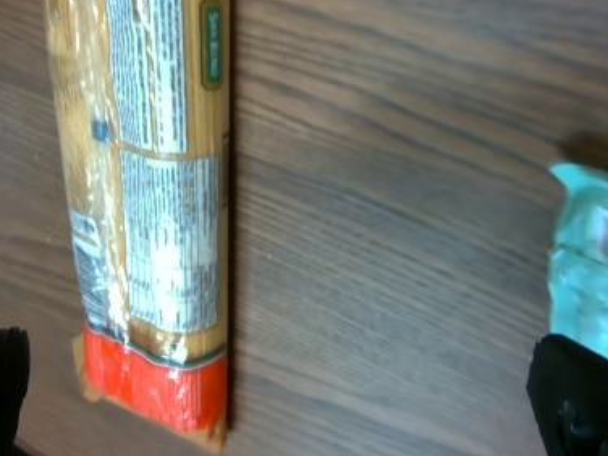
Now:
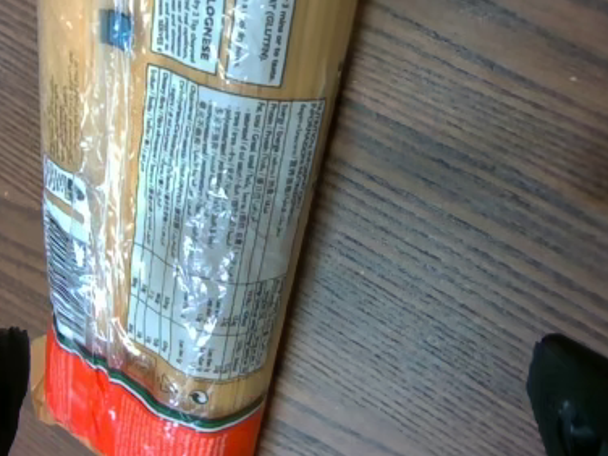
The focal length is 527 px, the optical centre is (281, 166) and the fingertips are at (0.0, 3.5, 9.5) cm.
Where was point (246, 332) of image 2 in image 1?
[198, 299]
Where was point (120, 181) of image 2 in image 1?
[113, 216]
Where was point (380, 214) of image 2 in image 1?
[271, 217]
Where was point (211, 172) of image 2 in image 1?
[159, 204]
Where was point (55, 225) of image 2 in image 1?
[80, 251]
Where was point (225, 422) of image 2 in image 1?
[197, 363]
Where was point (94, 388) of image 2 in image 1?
[115, 357]
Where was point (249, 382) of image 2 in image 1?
[209, 335]
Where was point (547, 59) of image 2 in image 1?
[333, 118]
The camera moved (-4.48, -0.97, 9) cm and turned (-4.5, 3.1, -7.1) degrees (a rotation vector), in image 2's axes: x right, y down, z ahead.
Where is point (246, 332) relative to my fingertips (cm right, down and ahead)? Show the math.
In image 1: (198, 299)
Lens distortion: small
With the camera's turn undone = (198, 299) rotated by (4.5, -3.1, 7.1) degrees = (157, 244)
Shift in x = 157 - 246 = -89 px
Pixels from centre = 157 - 281 = -124 px
Depth = (focal length · move right - pixels from centre · move ahead) / shift = (527 · (-4.48) - (-124) · 9) / (-89) = (-2360.96 - (-1116)) / (-89) = -1244.96 / (-89) = 14.0 cm
Right of the camera = (x - centre x) · depth / focal length = (246 - 281) · 14.0 / 527 = -0.9 cm
Down from the camera = (y - centre y) · depth / focal length = (332 - 166) · 14.0 / 527 = 4.4 cm
From the fingertips = (right, down, depth) - fingertips = (-0.9, 4.4, 14.0) - (0.0, 3.5, 9.5) = (-0.9, 0.9, 4.5) cm
Would closing now pinch that exact spot? no
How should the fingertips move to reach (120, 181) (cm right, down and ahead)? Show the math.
In image 1: (113, 216)
Lens distortion: small
With the camera's turn undone = (113, 216) rotated by (4.5, -3.1, 7.1) degrees = (79, 152)
Shift in x = 79 - 120 = -41 px
Pixels from centre = 79 - 281 = -202 px
Depth = (focal length · move right - pixels from centre · move ahead) / shift = (527 · (-4.48) - (-202) · 9) / (-41) = (-2360.96 - (-1818)) / (-41) = -542.96 / (-41) = 13.2 cm
Right of the camera = (x - centre x) · depth / focal length = (120 - 281) · 13.2 / 527 = -4.0 cm
Down from the camera = (y - centre y) · depth / focal length = (181 - 166) · 13.2 / 527 = 0.4 cm
From the fingertips = (right, down, depth) - fingertips = (-4.0, 0.4, 13.2) - (0.0, 3.5, 9.5) = (-4.0, -3.1, 3.7) cm
Would closing now pinch that exact spot? no
